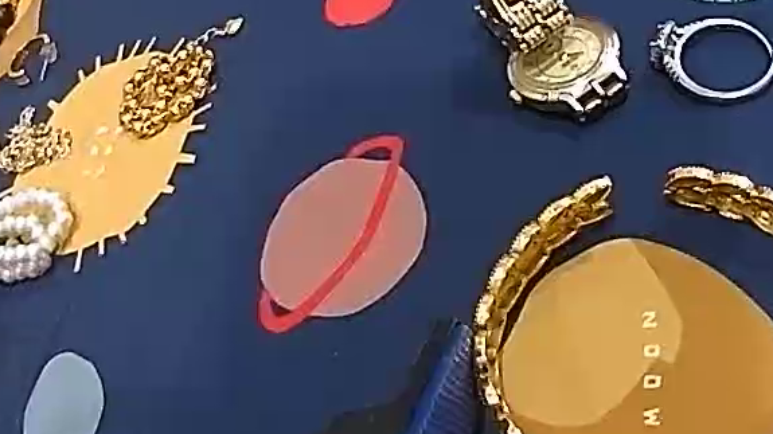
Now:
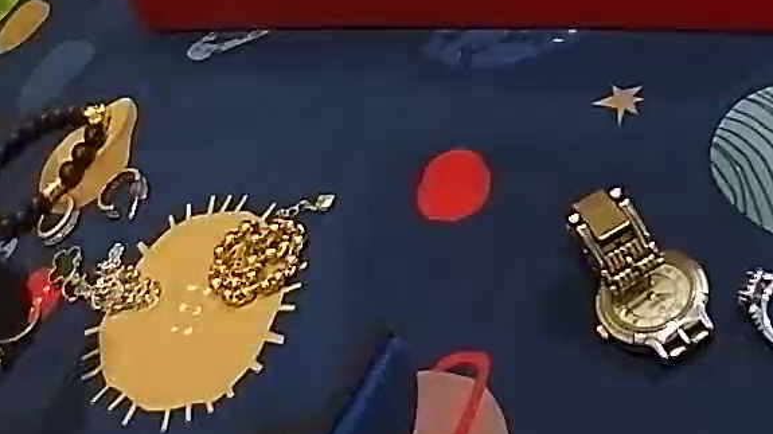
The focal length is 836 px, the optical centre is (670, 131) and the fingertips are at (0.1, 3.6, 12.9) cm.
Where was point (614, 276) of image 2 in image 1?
[524, 34]
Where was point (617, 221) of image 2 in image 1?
out of view
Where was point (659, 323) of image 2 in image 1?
[572, 78]
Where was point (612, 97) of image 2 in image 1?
out of view
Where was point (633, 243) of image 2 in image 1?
out of view
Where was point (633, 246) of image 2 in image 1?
[541, 2]
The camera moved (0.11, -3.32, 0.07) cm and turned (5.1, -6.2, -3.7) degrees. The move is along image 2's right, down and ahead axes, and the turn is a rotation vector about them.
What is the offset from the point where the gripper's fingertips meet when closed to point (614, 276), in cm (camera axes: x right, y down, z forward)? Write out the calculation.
In image 1: (524, 34)
Lens distortion: small
With the camera's turn undone = (524, 34) rotated by (-5.1, 6.2, 3.7) degrees = (621, 103)
Disparity in y = 103 - 276 = -173 px
Pixels from centre = 103 - 131 = -28 px
Depth = (focal length * move down - pixels from centre * move ahead) / disparity = (836 * (-3.32) - (-28) * 0.07) / (-173) = (-2775.52 - (-1.96)) / (-173) = -2773.56 / (-173) = 16.0 cm
Right of the camera = (x - centre x) * depth / focal length = (614 - 670) * 16.0 / 836 = -1.1 cm
Down from the camera = (y - centre y) * depth / focal length = (276 - 131) * 16.0 / 836 = 2.8 cm
Offset = (right, down, depth) - fingertips = (-1.1, 2.8, 16.0) - (0.1, 3.6, 12.9) = (-1.2, -0.8, 3.1) cm
Would the fingertips close on that exact spot? no
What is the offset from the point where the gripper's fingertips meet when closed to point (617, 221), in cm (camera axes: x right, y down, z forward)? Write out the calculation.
In image 1: out of view, so can't triangulate
Depth ~ 15.8 cm
Right of the camera = (x - centre x) * depth / focal length = (617 - 670) * 15.8 / 836 = -1.0 cm
Down from the camera = (y - centre y) * depth / focal length = (221 - 131) * 15.8 / 836 = 1.7 cm
Offset = (right, down, depth) - fingertips = (-1.0, 1.7, 15.8) - (0.1, 3.6, 12.9) = (-1.1, -1.9, 2.9) cm
Would the fingertips close on that exact spot? no
